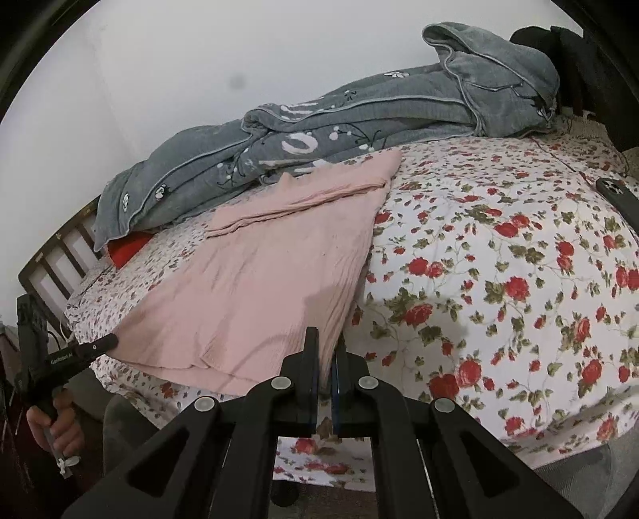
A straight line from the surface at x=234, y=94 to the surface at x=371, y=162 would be 80.5 centimeters long.
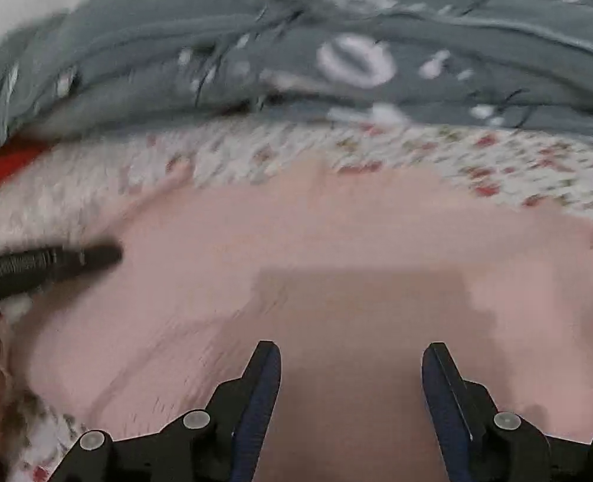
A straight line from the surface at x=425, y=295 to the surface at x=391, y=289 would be 2.0 centimeters long.
